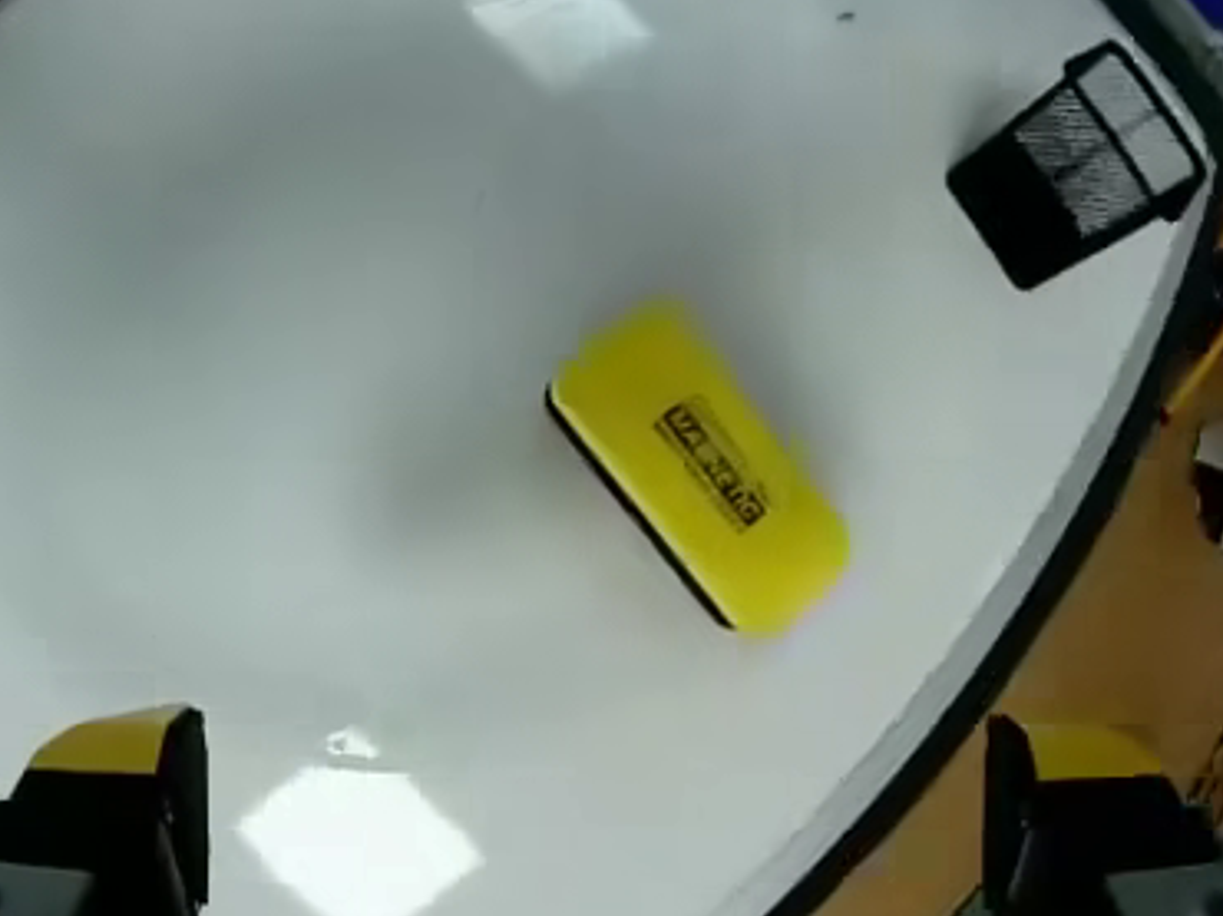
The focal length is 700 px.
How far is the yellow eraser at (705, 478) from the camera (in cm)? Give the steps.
Physical size ≈ 11.1 cm
Edge pixels: (598, 335), (804, 610)
Apparent size = √((804 - 598)² + (610 - 335)²) = 344 px
Depth = focal length · physical size / apparent size = 700 · 11.1 / 344 = 22.6 cm
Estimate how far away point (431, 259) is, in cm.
24.3
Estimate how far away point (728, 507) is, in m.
0.22
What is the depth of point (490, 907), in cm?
19.8
